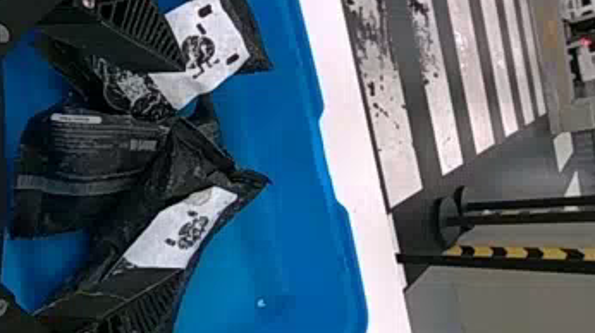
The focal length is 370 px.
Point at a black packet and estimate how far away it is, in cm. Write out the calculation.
Location: (90, 150)
Opposite edges: (58, 232), (102, 113)
Span in the image = √((102 − 58)² + (232 − 113)²) = 127 px
Physical span ≈ 7.3 cm
Distance from the camera = focal length × physical span ÷ span in the image = 370 × 7.3 ÷ 127 = 21.3 cm
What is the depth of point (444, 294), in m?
2.30
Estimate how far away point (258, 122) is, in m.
0.33
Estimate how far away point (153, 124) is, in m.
0.23
